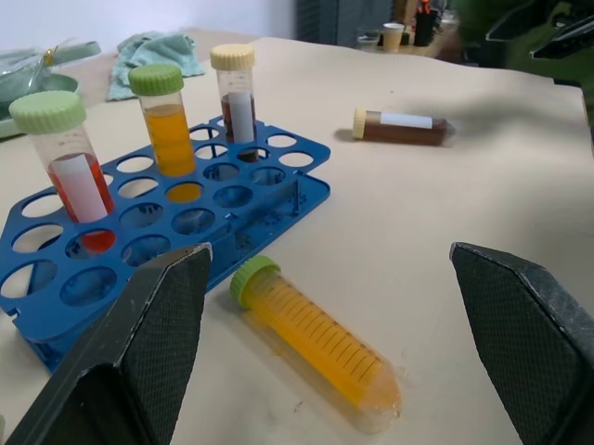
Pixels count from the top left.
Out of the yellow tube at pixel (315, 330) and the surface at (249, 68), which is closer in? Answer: the yellow tube at pixel (315, 330)
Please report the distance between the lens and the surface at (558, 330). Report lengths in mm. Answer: roughly 61 mm
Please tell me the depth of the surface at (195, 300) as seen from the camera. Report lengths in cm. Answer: roughly 8.7 cm
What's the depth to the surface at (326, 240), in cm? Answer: roughly 28.2 cm
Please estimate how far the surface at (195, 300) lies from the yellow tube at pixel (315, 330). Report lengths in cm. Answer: roughly 12.3 cm
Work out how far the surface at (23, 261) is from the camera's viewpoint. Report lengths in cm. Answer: roughly 20.7 cm
